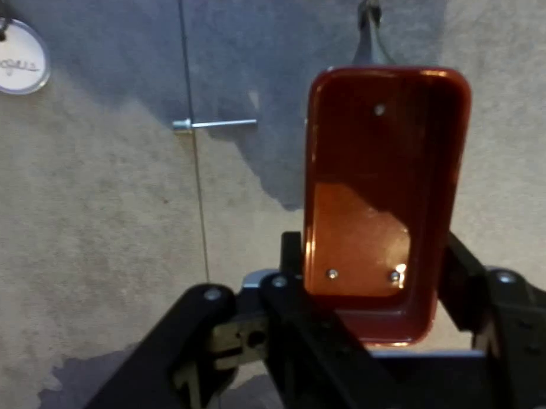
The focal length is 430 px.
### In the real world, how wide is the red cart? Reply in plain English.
I'd estimate 48 millimetres.

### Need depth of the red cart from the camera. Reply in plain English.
141 millimetres, roughly.

